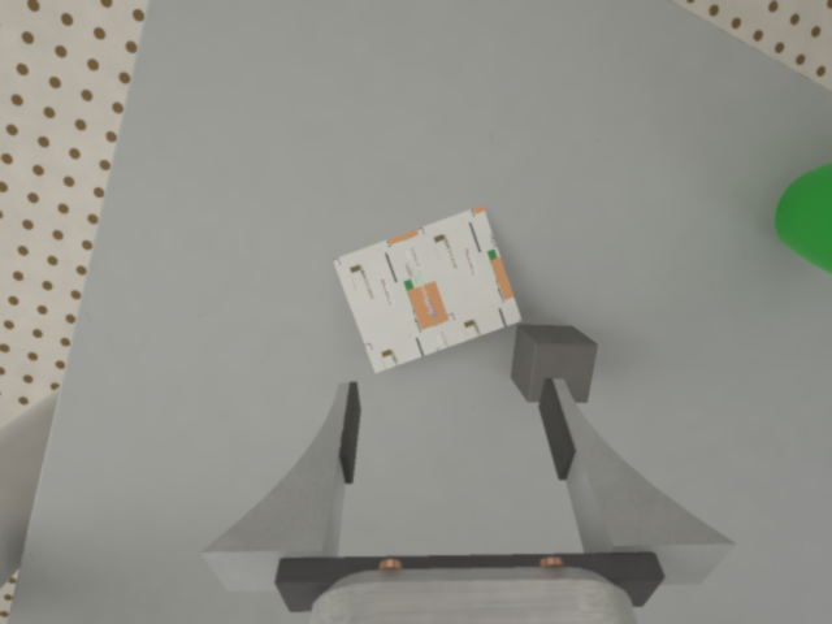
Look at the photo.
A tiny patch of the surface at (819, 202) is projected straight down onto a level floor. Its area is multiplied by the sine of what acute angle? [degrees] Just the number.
12
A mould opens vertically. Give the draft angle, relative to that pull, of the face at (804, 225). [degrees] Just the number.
14
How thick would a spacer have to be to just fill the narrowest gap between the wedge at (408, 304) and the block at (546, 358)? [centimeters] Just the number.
0.6
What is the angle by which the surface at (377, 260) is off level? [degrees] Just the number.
12
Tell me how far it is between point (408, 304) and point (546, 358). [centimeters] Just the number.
8.1
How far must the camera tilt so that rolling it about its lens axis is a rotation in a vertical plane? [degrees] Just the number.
73
